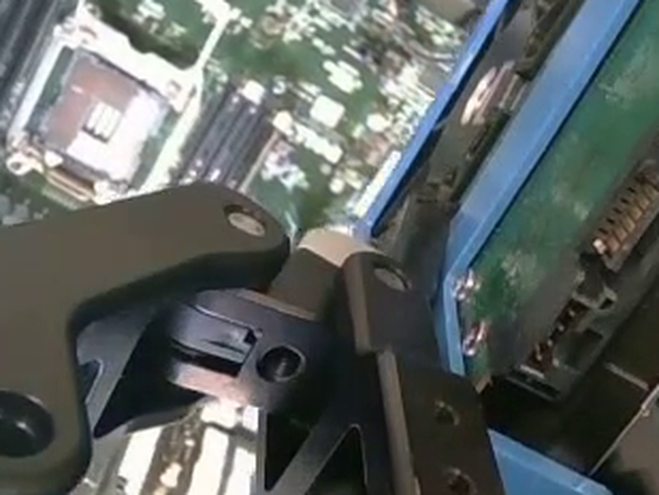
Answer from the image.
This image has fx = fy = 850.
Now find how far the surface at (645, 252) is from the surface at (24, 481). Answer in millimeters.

73 millimeters

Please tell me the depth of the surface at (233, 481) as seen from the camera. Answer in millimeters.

532 millimeters

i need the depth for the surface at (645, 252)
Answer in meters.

0.101 meters

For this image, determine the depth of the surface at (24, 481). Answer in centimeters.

6.7 centimeters

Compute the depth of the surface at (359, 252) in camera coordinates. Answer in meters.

0.123 meters

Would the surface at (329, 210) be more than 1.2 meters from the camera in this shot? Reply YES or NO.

NO

